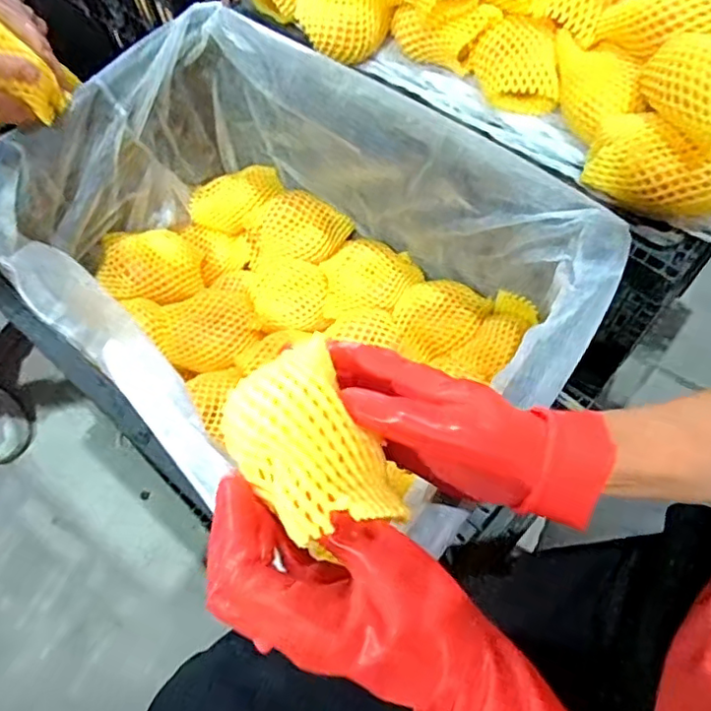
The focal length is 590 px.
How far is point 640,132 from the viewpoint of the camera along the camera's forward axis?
0.483 m

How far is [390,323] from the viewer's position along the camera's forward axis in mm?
602

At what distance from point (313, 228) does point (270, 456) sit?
17.35 inches

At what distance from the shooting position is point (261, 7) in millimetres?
661

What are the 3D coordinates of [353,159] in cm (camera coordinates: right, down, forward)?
(-0.2, -19.1, 56.8)

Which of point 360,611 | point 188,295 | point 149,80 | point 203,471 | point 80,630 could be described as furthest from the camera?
point 80,630

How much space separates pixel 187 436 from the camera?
1.286ft

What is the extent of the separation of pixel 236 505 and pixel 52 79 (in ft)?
1.450

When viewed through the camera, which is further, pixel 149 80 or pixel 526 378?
pixel 149 80

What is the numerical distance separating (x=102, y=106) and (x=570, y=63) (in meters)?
0.448

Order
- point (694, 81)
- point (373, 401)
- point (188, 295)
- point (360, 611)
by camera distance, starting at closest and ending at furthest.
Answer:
1. point (360, 611)
2. point (373, 401)
3. point (694, 81)
4. point (188, 295)

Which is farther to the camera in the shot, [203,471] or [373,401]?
[203,471]

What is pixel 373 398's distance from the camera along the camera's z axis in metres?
0.301

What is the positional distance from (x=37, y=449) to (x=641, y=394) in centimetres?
94.7

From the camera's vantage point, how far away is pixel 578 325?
389 mm

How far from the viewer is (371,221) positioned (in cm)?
64.7

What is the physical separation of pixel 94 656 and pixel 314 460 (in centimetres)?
73.2

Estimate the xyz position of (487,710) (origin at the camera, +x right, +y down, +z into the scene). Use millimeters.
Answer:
(56, 149, 249)

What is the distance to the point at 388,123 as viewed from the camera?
1.669ft

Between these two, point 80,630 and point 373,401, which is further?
point 80,630

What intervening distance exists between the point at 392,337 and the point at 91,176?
0.338 m

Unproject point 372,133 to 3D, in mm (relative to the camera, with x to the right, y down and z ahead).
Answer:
(16, -199, 520)

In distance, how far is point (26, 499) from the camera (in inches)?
35.79
